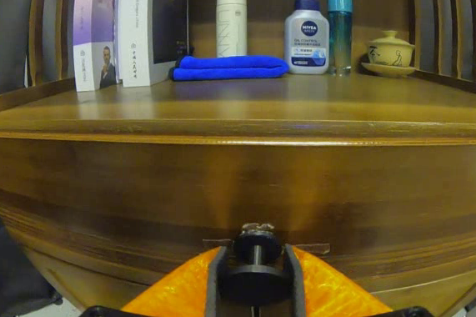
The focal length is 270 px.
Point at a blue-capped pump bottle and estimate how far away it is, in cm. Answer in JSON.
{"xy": [306, 36], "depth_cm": 33.6}
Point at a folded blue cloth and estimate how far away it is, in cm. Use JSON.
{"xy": [229, 67], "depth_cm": 30.4}
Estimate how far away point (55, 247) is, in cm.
16.2
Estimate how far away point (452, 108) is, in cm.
16.7
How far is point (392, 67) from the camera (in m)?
0.360
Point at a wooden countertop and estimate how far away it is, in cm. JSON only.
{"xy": [273, 111], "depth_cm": 14.8}
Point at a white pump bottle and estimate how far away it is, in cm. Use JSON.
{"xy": [231, 11], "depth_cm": 32.7}
